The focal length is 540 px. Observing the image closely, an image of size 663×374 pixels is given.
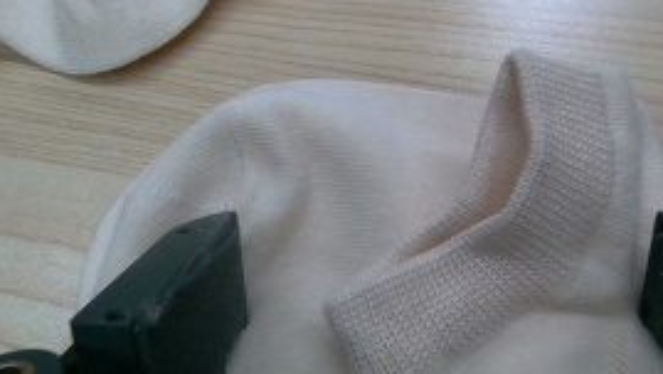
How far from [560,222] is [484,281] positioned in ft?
0.050

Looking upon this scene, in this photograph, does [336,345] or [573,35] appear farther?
[573,35]

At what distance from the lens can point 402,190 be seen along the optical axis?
9.9 centimetres

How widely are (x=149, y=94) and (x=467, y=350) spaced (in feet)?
0.329

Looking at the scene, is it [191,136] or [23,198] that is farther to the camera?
[23,198]

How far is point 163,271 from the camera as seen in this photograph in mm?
72

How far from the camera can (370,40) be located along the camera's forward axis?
14.2 cm

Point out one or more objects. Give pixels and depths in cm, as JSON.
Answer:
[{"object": "pale peach ribbed-cuff sock", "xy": [469, 301], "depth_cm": 7.9}]

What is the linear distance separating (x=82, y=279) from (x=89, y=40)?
63 mm

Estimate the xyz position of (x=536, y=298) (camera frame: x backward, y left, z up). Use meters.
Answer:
(-0.081, -0.032, -0.018)

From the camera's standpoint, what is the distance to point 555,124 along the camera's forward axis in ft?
0.266

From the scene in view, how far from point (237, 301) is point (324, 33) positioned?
8.4 cm

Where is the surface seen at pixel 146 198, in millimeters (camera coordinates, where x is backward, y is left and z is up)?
(-98, 32, -2)

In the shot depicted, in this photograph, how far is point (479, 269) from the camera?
0.264 ft

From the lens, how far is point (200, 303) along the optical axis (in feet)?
0.243

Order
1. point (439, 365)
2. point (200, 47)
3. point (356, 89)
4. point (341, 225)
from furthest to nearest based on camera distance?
point (200, 47) > point (356, 89) > point (341, 225) > point (439, 365)

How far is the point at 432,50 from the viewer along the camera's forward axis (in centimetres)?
13.8

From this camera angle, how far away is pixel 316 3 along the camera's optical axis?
15.1 centimetres
